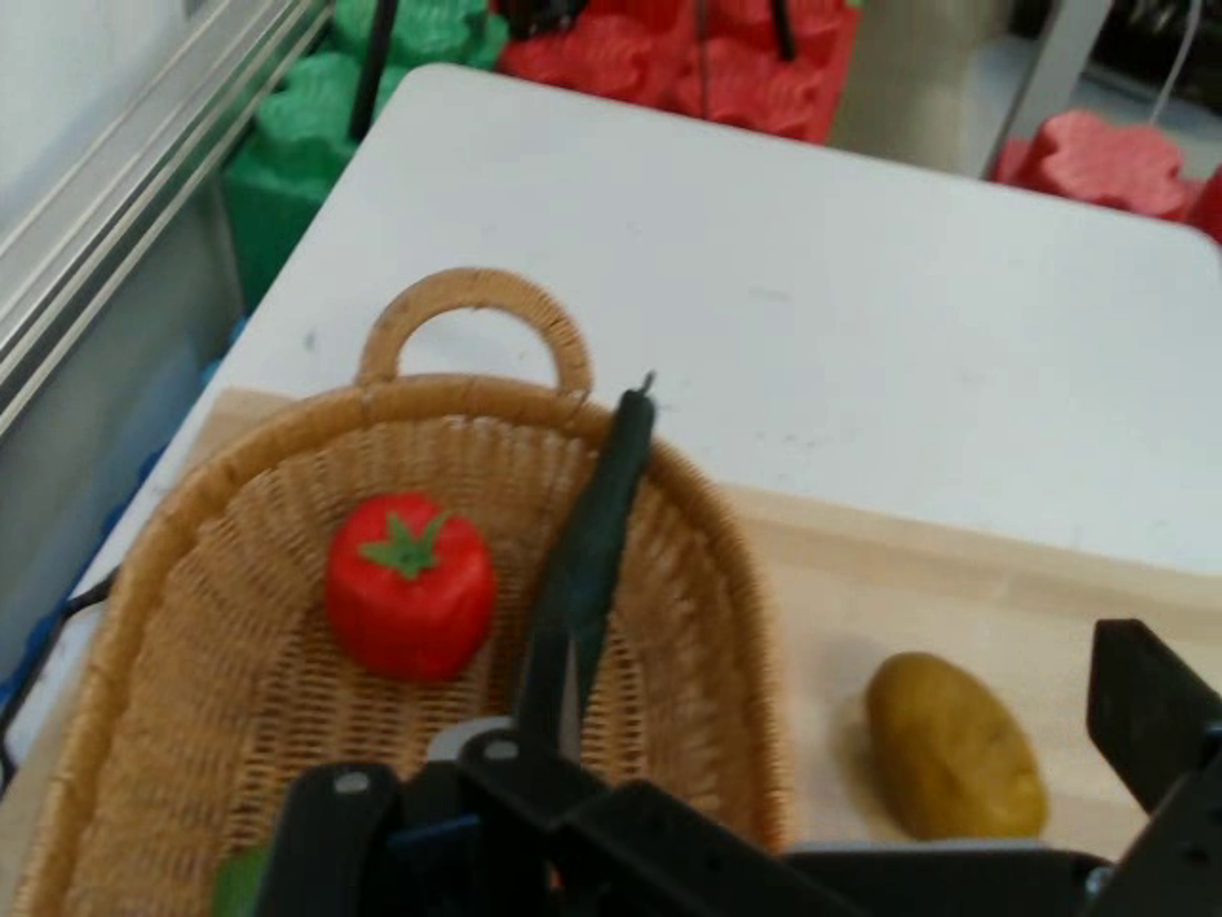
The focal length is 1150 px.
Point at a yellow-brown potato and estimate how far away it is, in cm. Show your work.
Location: (951, 753)
Edges: (877, 762), (1022, 733)
Size in pixels = √((1022 - 877)² + (762 - 733)²) = 148 px
Physical size ≈ 6.0 cm
Depth = focal length · physical size / size in pixels = 1150 · 6.0 / 148 = 46.6 cm
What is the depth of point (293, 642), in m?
0.522
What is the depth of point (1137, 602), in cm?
59.7
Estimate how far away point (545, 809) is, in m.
0.119
